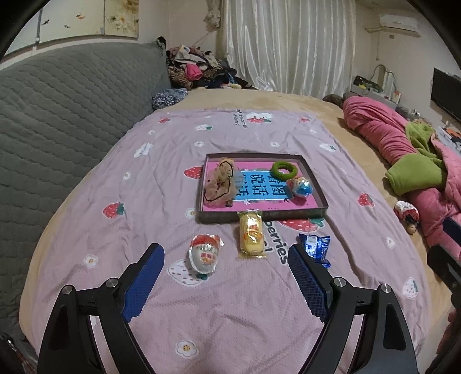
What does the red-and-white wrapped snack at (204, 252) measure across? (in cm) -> 5.1 centimeters
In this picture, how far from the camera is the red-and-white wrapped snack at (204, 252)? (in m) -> 0.280 meters
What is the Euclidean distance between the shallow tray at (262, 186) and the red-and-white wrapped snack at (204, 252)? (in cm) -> 25.7 centimeters
